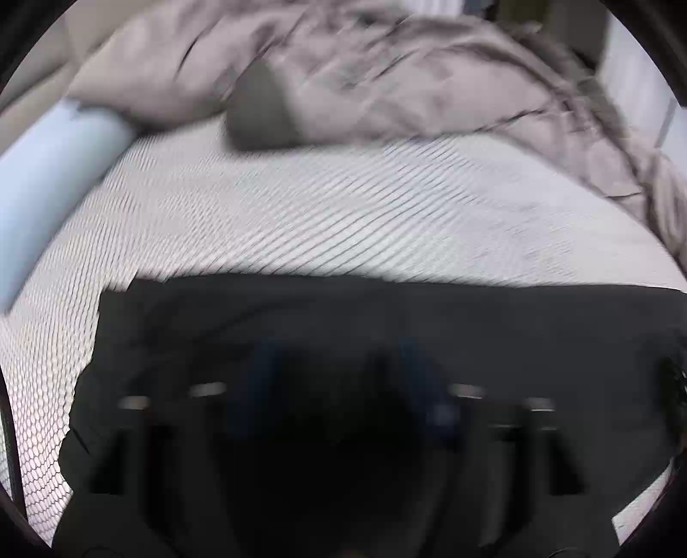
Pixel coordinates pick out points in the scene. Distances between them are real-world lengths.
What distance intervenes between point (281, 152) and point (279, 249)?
17.8cm

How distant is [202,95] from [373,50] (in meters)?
0.334

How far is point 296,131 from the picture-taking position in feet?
1.032

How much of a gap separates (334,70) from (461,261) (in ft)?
1.204

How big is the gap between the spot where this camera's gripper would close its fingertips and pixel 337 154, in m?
0.293

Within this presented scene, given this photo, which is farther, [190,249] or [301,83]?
[301,83]

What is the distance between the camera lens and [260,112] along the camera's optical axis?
1.029 feet

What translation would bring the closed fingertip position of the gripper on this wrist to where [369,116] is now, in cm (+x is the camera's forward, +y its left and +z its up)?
(20.3, -4.9, 26.7)

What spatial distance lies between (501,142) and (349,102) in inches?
12.14

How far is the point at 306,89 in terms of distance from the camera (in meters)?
0.322

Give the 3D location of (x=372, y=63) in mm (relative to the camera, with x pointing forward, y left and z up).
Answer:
(375, -70, 398)

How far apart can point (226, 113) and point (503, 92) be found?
0.507 m

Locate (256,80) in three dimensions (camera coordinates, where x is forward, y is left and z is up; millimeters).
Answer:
(314, 122, 303)

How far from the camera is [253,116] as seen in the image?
1.030 ft

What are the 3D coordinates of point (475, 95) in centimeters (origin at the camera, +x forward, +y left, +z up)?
(36.0, -26.3, 33.9)

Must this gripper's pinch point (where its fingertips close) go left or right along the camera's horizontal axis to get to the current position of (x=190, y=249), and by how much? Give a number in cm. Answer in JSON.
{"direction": "left", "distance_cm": 14.4}

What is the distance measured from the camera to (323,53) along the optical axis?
1.152 feet

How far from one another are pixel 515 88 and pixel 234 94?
21.00 inches

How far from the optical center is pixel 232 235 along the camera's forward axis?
0.250 meters

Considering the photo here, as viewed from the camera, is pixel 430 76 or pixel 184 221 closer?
pixel 184 221

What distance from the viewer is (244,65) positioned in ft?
1.016

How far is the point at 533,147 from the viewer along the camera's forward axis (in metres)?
0.360

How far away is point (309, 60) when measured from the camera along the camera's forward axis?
34.1 centimetres
